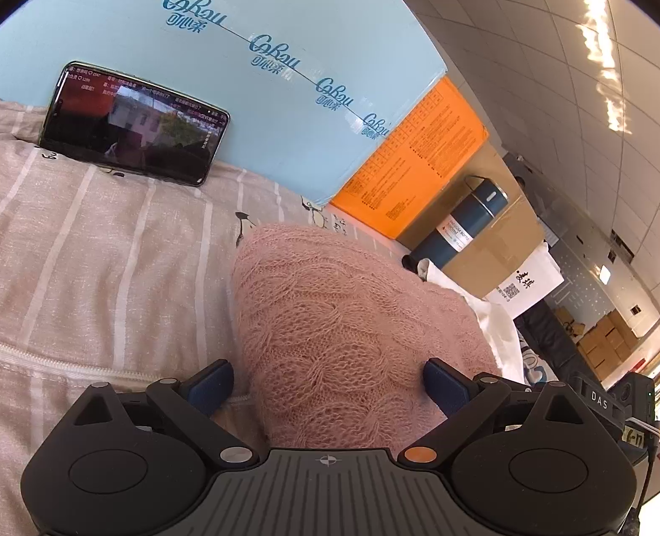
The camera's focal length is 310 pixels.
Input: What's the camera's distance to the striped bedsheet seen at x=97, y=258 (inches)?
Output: 4.9
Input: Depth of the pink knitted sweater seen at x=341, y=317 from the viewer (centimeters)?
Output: 12.6
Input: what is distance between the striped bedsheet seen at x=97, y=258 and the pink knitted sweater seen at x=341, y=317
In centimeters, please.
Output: 12.3
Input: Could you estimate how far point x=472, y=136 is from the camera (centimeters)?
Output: 48.9
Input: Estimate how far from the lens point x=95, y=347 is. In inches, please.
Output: 3.8
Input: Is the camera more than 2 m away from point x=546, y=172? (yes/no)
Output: Yes.
